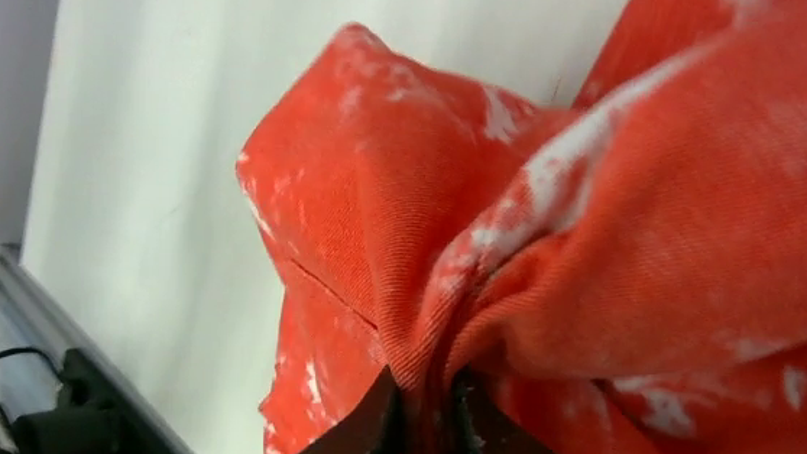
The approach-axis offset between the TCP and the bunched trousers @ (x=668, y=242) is 0.8cm.
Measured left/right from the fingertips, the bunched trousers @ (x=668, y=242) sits 5.3cm right.
